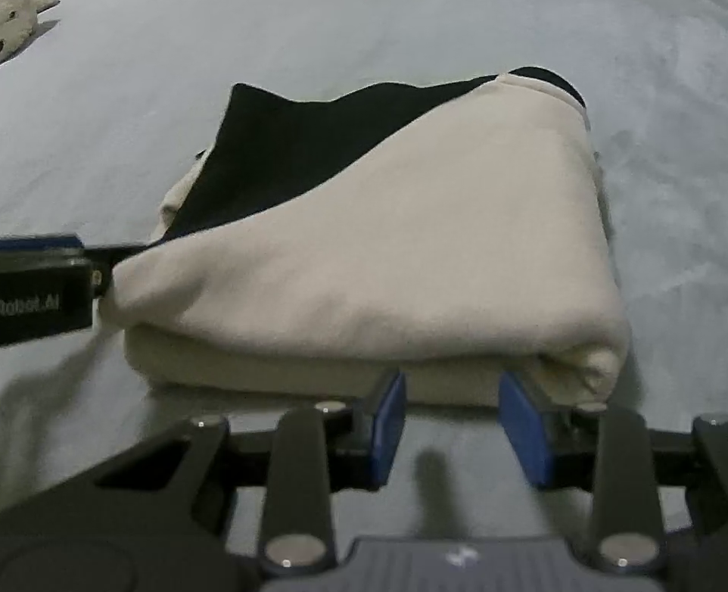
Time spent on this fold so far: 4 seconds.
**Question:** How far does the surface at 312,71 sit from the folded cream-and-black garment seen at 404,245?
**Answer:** Somewhere around 27 centimeters.

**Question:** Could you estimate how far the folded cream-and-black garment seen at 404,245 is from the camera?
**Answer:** It's 20 centimeters away.

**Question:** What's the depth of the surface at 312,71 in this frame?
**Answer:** Roughly 41 centimeters from the viewpoint.

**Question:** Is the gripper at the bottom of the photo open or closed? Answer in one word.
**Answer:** Open

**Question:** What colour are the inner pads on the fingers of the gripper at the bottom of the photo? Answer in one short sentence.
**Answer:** The inner pads are blue.

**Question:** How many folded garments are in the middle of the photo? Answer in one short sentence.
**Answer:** There is one folded garment.

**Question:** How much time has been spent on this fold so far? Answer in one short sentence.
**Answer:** 4 seconds have been spent on this fold so far.

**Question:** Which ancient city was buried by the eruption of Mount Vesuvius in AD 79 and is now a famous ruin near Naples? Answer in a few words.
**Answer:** Pompeii

